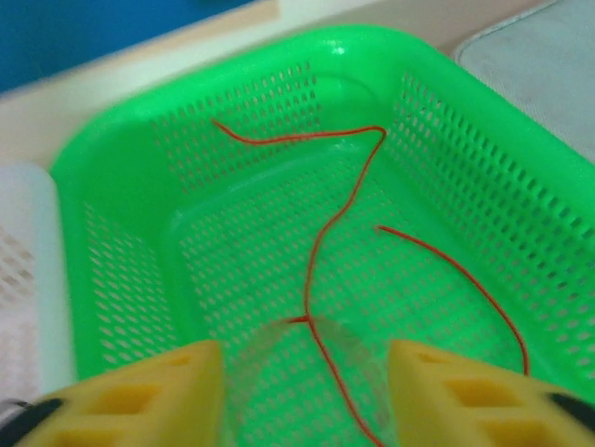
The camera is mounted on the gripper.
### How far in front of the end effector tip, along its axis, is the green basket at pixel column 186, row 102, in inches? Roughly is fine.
That'd be 8 in.

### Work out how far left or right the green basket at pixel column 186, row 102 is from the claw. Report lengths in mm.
82 mm to the left, more or less.

